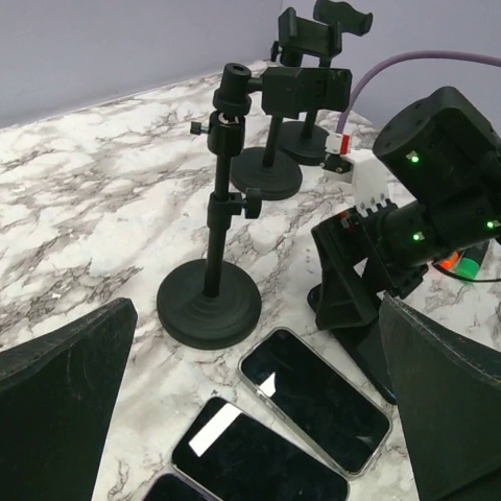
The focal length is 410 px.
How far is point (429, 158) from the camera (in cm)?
29.3
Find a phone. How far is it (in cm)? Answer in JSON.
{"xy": [325, 409], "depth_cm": 38.8}
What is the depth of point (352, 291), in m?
0.371
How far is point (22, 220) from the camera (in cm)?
48.0
